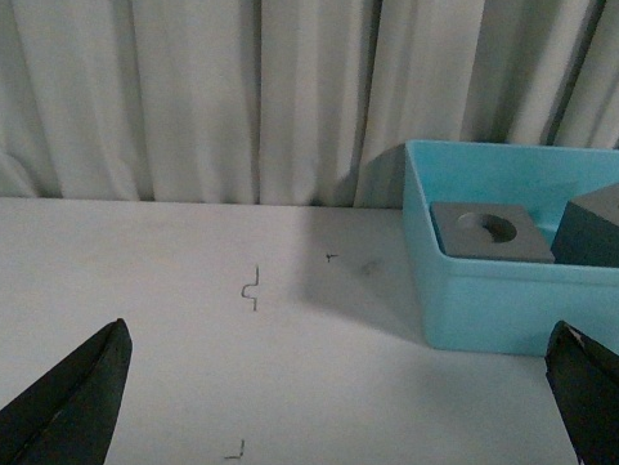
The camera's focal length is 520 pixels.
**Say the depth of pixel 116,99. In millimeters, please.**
569 millimeters

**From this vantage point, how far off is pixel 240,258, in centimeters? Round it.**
56 centimeters

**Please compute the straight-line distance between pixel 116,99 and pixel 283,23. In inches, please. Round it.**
8 inches

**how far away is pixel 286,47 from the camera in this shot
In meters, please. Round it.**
0.53 meters

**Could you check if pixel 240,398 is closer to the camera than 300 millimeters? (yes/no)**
no

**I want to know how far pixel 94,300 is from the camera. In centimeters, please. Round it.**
50 centimeters

